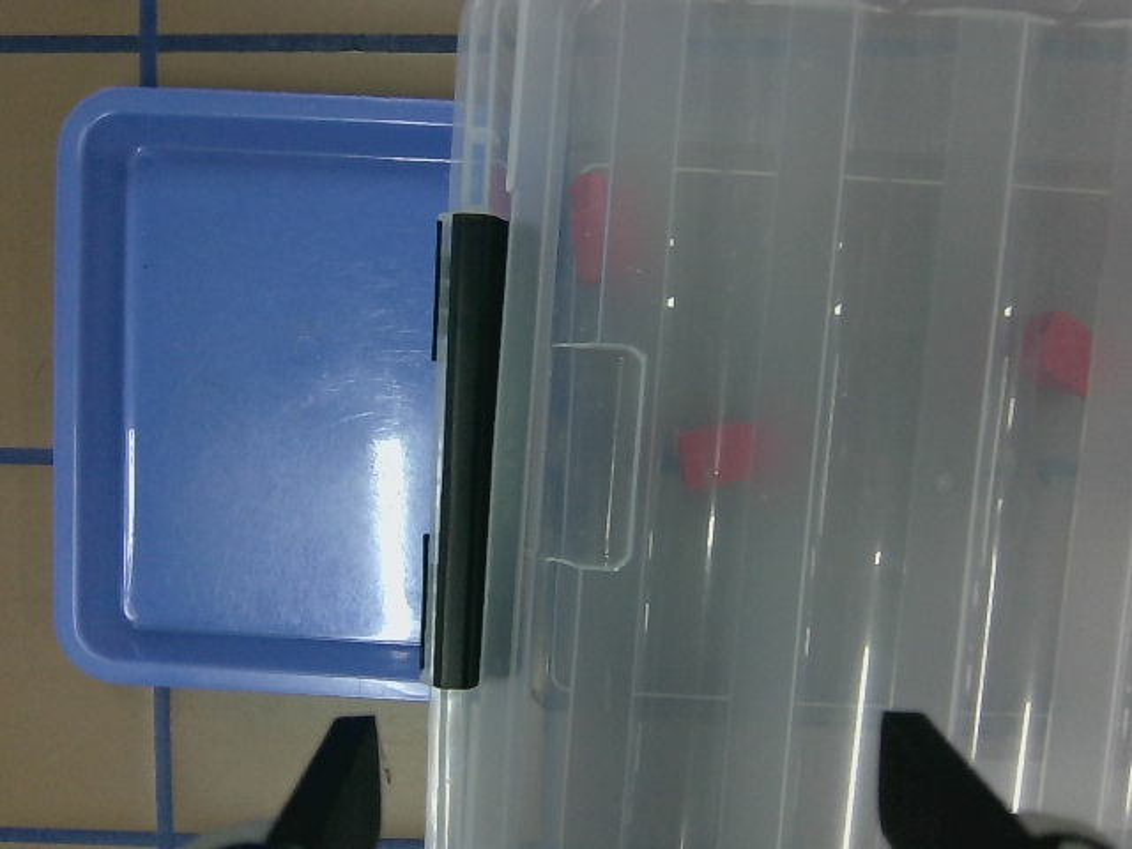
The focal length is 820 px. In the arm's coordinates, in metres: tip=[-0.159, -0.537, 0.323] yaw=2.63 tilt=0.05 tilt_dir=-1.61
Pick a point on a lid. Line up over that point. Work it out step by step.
Lid: at (244, 397)
Where the gripper would land: (603, 491)
Offset right in the picture ≈ -0.209 m
Offset up in the picture ≈ 0.057 m
Picture right, in the arm's axes = (cos(yaw), sin(yaw)) = (cos(2.63), sin(2.63)) = (-0.872, 0.490)
Picture up, in the arm's axes = (-sin(yaw), cos(yaw)) = (-0.490, -0.872)
Move = offset right · picture right + offset up · picture up = -0.209 · (-0.872, 0.490) + 0.057 · (-0.490, -0.872) = (0.154, -0.152) m
Target = tip + move = (-0.159, -0.537) + (0.154, -0.152) = (-0.005, -0.689) m
Length of the move = √(0.154² + (-0.152)²) = 0.216 m
Lined up before moving (within 0.02 m)? 0.216 ≥ 0.02, so no
